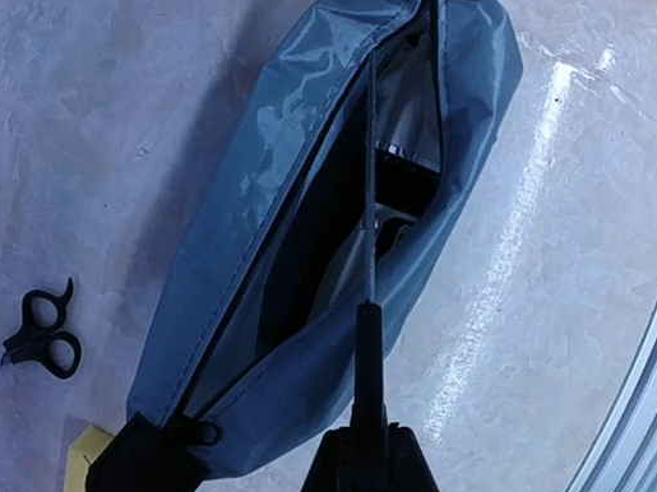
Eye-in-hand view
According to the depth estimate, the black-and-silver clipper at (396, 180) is 158 millimeters from the camera.
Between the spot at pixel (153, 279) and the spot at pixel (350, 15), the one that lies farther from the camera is the spot at pixel (153, 279).
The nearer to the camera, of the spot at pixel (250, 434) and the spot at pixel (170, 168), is the spot at pixel (250, 434).
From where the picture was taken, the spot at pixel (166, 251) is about 222 millimeters away.
